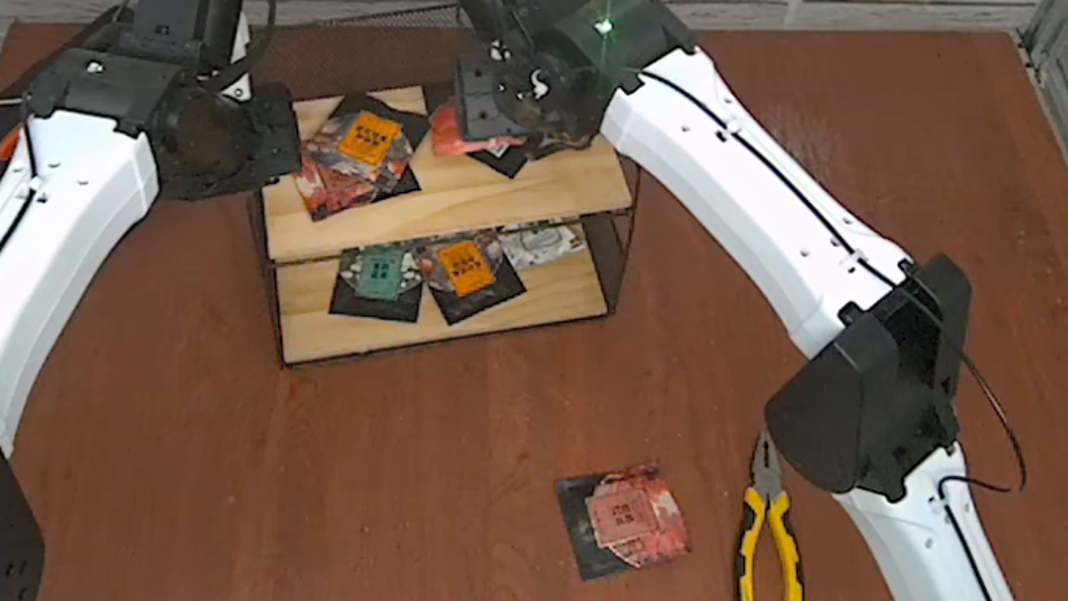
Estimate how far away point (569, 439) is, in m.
0.944
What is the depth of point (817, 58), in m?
1.219
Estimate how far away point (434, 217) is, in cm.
87.9
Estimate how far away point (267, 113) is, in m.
0.773
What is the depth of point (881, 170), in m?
1.111
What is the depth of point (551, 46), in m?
0.663
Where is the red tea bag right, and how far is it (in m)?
(623, 519), 0.884 m
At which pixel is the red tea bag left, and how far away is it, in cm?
(325, 191), 88.3 cm
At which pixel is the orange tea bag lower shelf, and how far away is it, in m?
(467, 278), 1.005 m
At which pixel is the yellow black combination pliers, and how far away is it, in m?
(767, 501), 0.890 m
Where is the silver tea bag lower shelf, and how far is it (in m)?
(526, 245), 1.029 m
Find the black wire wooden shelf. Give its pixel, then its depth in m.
(392, 225), 0.878 m
